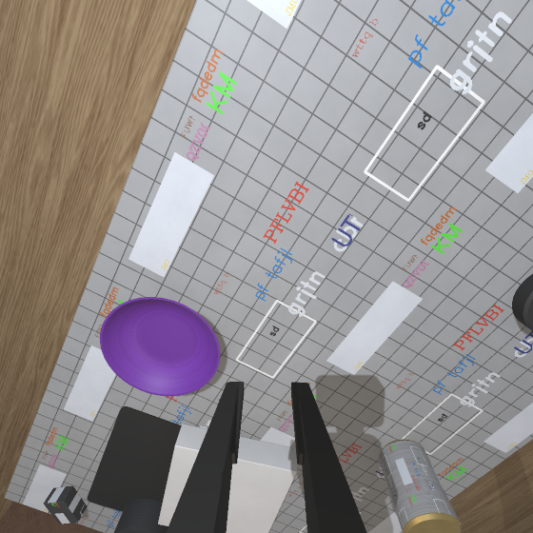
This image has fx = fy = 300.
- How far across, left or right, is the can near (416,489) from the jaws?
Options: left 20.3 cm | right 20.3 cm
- right 20.3 cm
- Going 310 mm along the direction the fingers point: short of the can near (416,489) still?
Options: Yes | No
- No
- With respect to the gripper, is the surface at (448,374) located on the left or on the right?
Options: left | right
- right
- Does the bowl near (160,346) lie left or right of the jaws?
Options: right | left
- left
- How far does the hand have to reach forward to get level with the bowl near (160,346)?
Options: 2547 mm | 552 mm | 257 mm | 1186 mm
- 257 mm
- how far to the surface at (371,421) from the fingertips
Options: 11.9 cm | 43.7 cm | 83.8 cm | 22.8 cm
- 43.7 cm
